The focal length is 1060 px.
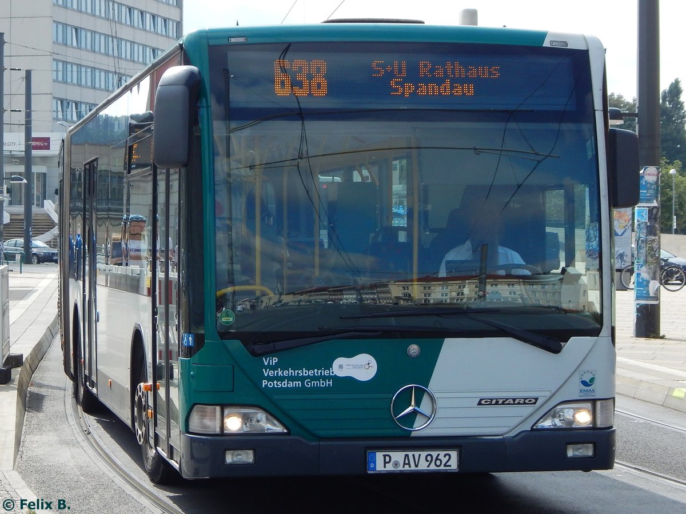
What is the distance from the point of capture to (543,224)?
19.1 feet

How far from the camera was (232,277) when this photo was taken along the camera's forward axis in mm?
5590

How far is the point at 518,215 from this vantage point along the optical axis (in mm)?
5789

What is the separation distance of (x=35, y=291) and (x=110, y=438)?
23.7 m

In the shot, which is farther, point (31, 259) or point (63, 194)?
point (31, 259)

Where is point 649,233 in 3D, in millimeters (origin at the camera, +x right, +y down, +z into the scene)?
(4870, -373, 16797)

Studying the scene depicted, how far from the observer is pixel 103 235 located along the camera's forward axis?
30.0 feet

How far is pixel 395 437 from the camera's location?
18.5ft

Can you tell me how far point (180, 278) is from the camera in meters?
5.79

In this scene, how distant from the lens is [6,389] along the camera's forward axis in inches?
430

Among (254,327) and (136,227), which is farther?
(136,227)

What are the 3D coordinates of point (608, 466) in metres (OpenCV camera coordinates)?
(1.45, 1.15, 5.77)

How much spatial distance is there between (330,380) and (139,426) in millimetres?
2461

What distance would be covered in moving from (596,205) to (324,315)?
5.46 ft

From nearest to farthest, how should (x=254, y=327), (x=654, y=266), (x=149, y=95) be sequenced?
(x=254, y=327), (x=149, y=95), (x=654, y=266)

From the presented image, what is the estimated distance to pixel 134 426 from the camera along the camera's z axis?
773cm

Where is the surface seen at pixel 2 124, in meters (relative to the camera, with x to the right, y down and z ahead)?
(-13.44, -5.21, 41.69)

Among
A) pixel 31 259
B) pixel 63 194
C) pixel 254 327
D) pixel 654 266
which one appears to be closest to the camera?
pixel 254 327

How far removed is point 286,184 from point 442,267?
0.95m

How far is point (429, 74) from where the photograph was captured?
5809 millimetres

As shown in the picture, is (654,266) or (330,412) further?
(654,266)

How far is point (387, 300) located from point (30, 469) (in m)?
3.61

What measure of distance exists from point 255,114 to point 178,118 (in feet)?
1.47
